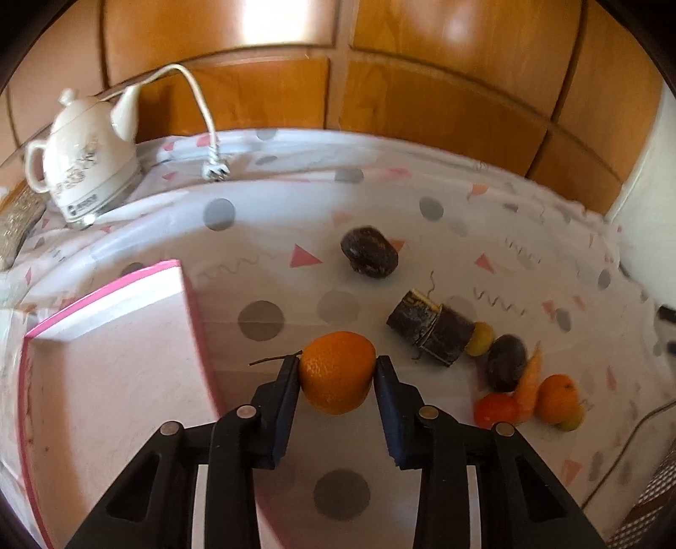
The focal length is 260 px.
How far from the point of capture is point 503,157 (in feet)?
1.097

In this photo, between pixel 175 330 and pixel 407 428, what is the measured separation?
0.493 ft

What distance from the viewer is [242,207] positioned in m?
0.212

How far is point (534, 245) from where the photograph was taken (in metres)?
0.262

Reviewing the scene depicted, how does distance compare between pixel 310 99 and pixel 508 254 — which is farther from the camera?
pixel 310 99

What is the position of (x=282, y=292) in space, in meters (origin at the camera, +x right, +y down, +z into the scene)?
(-0.037, -0.001, 0.179)

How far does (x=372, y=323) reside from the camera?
0.175 m

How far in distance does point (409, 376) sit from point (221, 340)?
12.1 cm

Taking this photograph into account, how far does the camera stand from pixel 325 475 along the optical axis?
11.3cm

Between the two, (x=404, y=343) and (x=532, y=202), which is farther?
(x=532, y=202)

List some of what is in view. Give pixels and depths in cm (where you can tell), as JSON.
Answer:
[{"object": "table", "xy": [262, 236], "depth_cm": 20.9}, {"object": "orange", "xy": [338, 372], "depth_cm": 10.4}, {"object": "pink tray", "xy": [105, 379]}]

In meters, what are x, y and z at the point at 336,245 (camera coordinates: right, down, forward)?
(0.001, -0.041, 0.215)

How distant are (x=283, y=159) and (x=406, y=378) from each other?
28.5 cm

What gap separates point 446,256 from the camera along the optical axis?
22.8 centimetres

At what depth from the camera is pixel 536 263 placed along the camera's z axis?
248 millimetres

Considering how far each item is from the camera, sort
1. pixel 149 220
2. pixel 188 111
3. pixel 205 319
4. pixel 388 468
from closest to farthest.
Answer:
pixel 388 468 < pixel 205 319 < pixel 149 220 < pixel 188 111

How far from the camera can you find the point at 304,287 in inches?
7.26

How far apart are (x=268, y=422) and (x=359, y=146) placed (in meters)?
0.342
